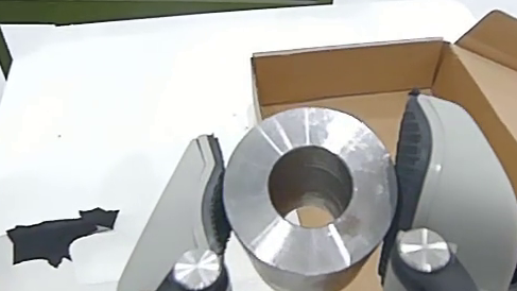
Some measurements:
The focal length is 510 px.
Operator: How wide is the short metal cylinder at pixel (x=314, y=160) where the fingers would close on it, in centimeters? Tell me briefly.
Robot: Around 3.8 centimetres across.
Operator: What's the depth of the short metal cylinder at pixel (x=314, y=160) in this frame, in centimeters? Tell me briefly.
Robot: 11.7 centimetres.
